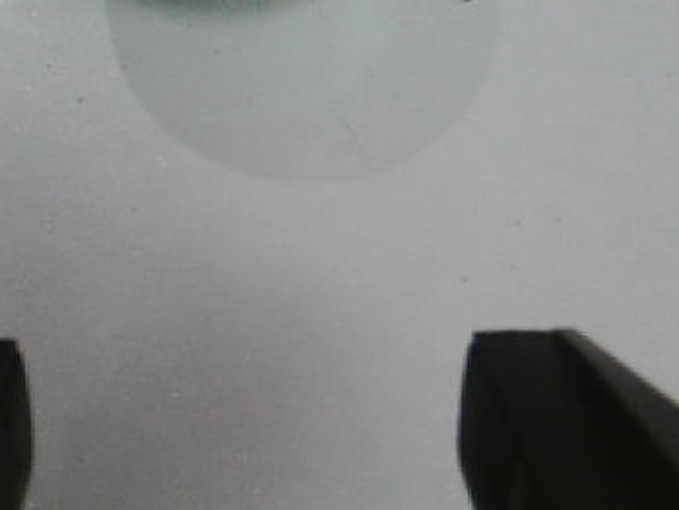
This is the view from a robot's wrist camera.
Is it more than 50 cm from the camera to the point at 258,179? Return JSON. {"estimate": false}
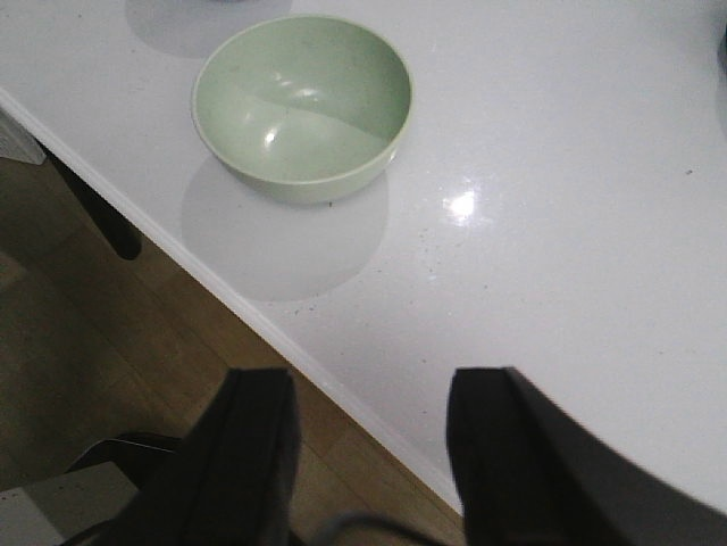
Is it more than 79 cm from the camera to the point at 367,201? Return JSON. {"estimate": false}
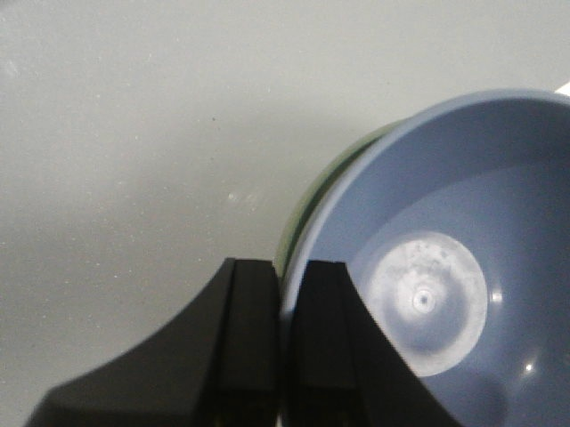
Is it more than 13 cm from the camera to the point at 509,24? Return JSON. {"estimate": true}
